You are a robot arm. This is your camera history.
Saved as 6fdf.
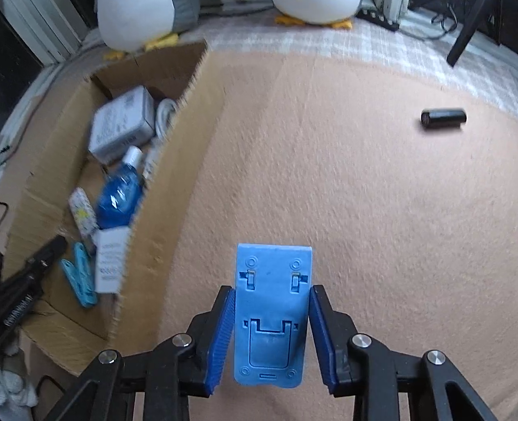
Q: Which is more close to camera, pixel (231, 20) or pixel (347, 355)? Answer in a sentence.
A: The closer one is pixel (347, 355).
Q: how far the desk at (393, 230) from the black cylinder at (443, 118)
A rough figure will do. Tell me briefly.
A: Somewhere around 126 mm.
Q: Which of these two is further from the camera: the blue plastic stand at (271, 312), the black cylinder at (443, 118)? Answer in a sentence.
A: The black cylinder is further.
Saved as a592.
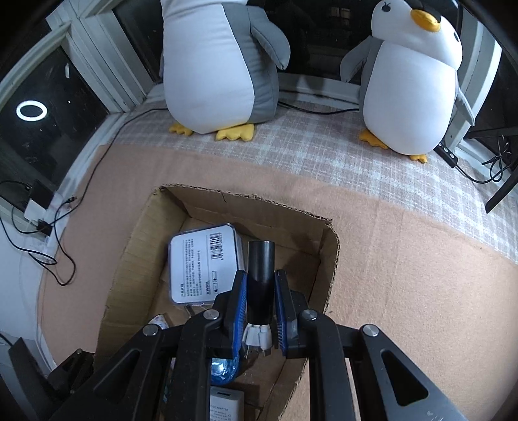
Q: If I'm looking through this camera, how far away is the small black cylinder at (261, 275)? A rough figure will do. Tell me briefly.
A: Depth: 113 mm.
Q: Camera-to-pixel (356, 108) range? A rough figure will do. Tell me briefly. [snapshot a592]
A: 253 mm, roughly.
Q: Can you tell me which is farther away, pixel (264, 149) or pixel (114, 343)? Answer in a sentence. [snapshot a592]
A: It's pixel (264, 149).
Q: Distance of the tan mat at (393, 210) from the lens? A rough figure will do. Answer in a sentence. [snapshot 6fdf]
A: The tan mat at (393, 210) sits about 169 mm away.
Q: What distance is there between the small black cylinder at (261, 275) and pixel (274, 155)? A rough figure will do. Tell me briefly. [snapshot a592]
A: ~174 mm
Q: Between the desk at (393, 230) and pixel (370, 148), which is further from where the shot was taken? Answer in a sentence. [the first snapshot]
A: Pixel (370, 148) is the more distant one.
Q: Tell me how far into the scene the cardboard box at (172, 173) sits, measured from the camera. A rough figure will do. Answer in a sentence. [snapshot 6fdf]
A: The camera is 154 mm from the cardboard box at (172, 173).
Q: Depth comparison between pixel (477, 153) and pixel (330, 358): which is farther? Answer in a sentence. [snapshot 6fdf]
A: I think pixel (477, 153).
